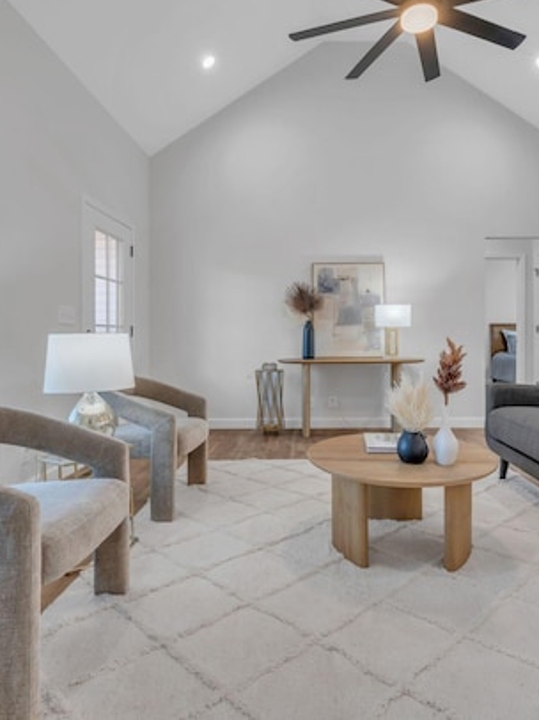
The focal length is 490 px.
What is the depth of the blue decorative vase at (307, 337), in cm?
471.1
